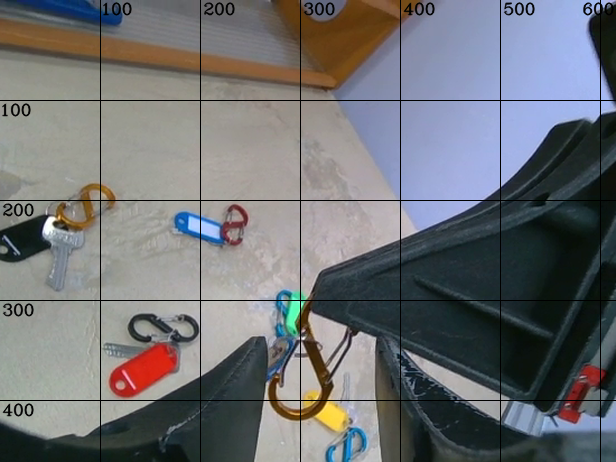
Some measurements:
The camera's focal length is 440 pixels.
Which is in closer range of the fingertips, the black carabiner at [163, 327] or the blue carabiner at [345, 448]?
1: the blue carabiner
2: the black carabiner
2
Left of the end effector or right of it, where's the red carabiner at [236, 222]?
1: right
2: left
2
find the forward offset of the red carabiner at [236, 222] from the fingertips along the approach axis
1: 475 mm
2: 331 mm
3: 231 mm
3
